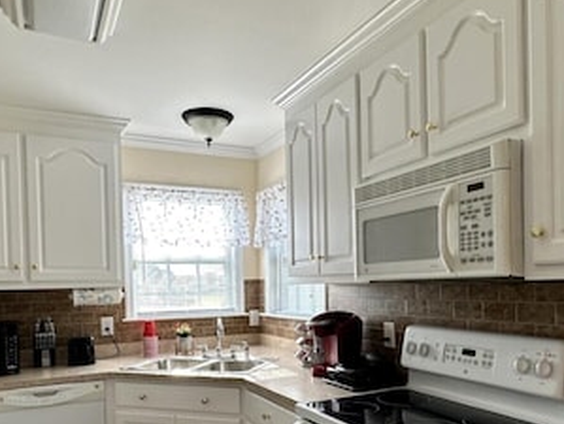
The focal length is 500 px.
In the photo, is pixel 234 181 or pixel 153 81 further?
pixel 234 181

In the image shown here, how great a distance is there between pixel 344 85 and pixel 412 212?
78 cm

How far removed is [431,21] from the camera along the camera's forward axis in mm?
1810

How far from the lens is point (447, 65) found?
1717 mm

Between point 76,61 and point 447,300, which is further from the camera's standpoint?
point 76,61

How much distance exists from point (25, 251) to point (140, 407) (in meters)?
1.11

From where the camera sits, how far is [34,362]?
300 centimetres

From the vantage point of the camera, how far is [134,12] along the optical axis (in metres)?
2.02

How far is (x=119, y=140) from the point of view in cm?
329

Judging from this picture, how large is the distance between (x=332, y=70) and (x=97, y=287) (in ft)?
6.23

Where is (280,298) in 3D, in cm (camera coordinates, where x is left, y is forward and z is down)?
(1, 370, 66)

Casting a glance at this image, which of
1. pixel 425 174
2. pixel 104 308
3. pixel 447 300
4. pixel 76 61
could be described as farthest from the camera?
pixel 104 308

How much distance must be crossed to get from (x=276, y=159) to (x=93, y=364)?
1.85 m

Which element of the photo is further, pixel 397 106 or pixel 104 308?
pixel 104 308

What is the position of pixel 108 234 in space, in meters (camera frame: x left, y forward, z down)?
(1.06, 3.13, 0.16)

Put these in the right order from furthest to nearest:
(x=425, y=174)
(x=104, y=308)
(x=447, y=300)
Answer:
(x=104, y=308) → (x=447, y=300) → (x=425, y=174)

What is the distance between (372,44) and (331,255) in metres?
0.88

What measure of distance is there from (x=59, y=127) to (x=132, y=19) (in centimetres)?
129

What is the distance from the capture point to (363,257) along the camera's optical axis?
1.98 m

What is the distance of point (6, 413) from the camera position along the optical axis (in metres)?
2.52

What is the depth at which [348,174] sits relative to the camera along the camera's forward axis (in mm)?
2199

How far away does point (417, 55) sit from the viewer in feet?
6.05

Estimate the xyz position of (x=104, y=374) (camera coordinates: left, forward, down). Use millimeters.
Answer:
(997, 2756, 924)
